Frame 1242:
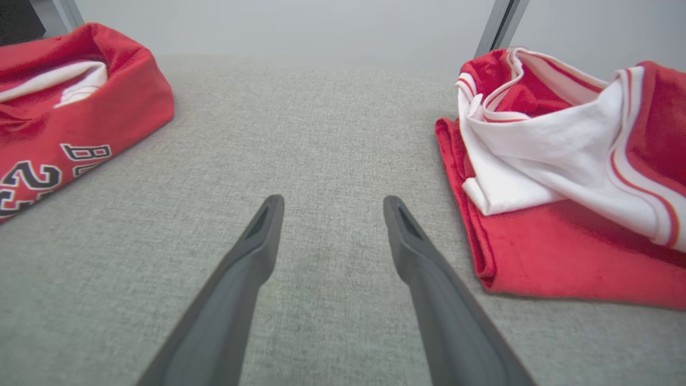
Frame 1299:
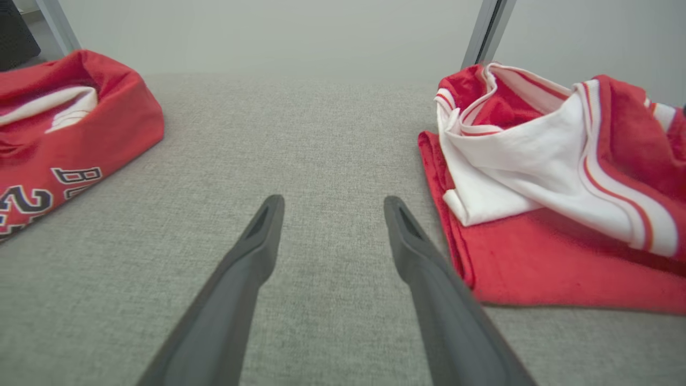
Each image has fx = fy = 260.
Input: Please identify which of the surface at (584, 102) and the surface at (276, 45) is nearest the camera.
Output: The nearer one is the surface at (584, 102).
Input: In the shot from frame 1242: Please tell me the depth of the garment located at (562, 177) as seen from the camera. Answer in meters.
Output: Roughly 0.141 metres from the viewpoint.
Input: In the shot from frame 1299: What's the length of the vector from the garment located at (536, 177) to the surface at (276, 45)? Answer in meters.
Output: Roughly 0.640 metres in a straight line.
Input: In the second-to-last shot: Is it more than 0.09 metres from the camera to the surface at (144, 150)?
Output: Yes
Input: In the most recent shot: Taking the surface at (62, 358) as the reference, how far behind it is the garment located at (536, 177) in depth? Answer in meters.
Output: By about 0.038 metres.
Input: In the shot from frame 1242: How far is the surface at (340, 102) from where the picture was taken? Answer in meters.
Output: Depth: 0.251 metres.
